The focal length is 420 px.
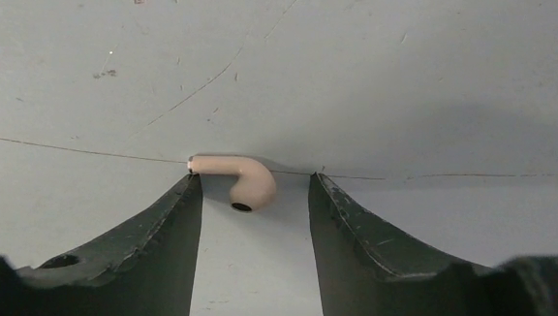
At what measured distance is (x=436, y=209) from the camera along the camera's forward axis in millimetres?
160

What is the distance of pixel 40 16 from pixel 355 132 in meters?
0.11

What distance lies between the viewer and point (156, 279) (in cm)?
7.8

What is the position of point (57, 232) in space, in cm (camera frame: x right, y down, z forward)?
(-8.6, 2.9, 15.9)

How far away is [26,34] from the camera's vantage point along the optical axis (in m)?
0.12

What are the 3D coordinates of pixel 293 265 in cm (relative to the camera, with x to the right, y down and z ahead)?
(0.5, 4.3, 17.1)

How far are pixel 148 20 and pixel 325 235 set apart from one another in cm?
8.1

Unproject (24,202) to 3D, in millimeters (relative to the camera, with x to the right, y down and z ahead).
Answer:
(-96, 17, 152)

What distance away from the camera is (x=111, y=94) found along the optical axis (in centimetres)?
13.2

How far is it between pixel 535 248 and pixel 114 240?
16.1cm

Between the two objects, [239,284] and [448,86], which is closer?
[448,86]

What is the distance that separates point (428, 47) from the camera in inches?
5.08

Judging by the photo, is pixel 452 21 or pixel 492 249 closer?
pixel 452 21

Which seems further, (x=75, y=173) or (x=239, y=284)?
(x=239, y=284)

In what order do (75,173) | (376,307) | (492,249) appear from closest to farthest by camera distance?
(376,307) < (75,173) < (492,249)

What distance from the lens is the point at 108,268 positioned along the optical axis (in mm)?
65

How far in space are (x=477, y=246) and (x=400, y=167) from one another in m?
0.05

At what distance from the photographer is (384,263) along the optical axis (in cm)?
7.3

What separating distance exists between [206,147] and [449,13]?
0.09 metres

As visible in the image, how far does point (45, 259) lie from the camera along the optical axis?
0.17 metres

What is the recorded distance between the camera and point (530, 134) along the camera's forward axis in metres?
0.14

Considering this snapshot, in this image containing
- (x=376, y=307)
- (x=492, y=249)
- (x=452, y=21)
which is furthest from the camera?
(x=492, y=249)

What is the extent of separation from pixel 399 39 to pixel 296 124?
0.04 m
